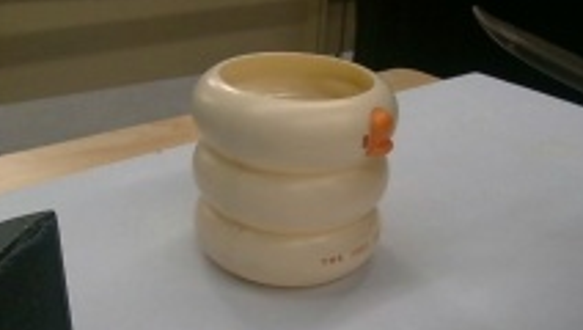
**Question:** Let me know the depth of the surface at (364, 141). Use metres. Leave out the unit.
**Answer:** 0.272

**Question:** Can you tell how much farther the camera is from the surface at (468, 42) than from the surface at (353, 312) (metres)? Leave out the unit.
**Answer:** 1.189

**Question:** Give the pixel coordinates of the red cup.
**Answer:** Red cup not found.

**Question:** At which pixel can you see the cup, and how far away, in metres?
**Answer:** (292, 169), 0.272 metres

